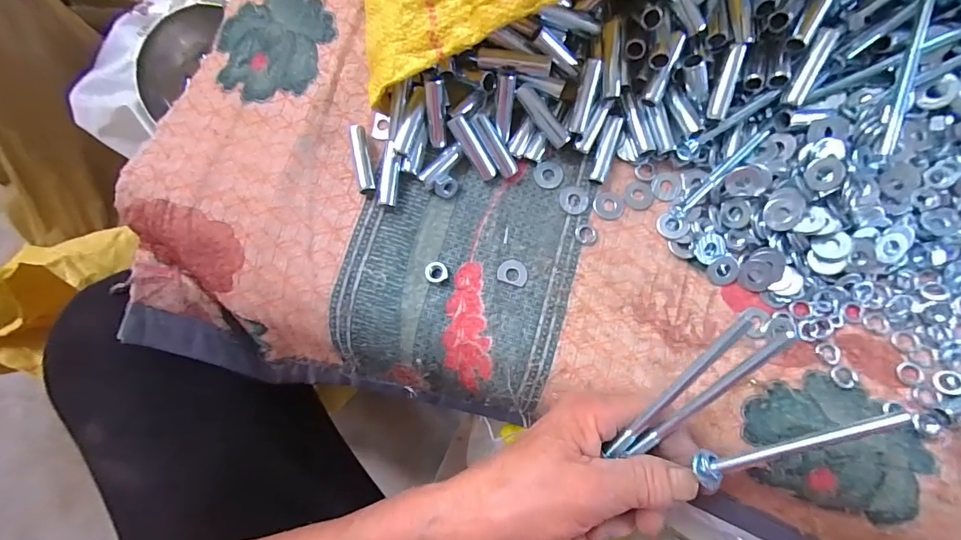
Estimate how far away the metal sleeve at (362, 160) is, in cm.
26.8
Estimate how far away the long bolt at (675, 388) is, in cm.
20.6
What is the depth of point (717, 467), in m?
0.186
